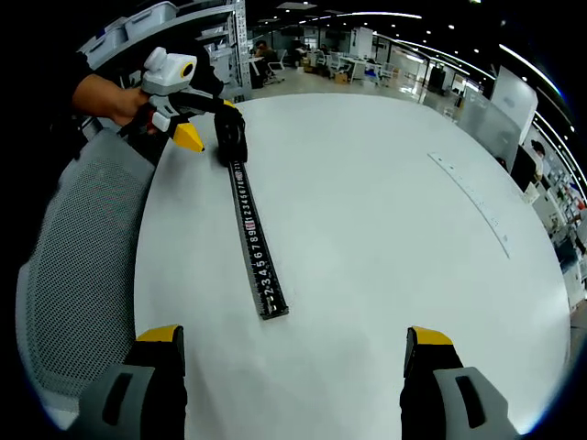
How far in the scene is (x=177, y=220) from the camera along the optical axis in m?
0.228

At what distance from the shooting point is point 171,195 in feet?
0.838

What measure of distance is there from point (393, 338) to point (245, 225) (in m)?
0.196

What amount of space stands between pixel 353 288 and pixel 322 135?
11.27 inches

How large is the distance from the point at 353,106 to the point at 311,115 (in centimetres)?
15.3

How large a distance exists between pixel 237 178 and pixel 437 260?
29.0 centimetres

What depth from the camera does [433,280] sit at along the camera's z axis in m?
0.180

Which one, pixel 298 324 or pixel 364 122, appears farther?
pixel 364 122

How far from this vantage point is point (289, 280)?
0.606ft

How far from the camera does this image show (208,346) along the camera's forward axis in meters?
0.146

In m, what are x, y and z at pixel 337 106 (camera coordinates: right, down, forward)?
(0.109, -0.337, 0.431)

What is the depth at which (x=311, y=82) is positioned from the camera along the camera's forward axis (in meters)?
3.150

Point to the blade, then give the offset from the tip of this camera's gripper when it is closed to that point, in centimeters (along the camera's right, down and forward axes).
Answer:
(254, 242), offset (-4.7, -5.2, 7.3)

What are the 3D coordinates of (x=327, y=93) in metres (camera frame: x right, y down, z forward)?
(0.105, -0.461, 0.518)

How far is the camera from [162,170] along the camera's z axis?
298 mm

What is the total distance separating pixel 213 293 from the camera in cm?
17.6

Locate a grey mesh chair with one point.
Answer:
(74,238)

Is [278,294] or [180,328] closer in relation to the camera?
[180,328]

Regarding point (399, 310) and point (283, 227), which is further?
point (283, 227)
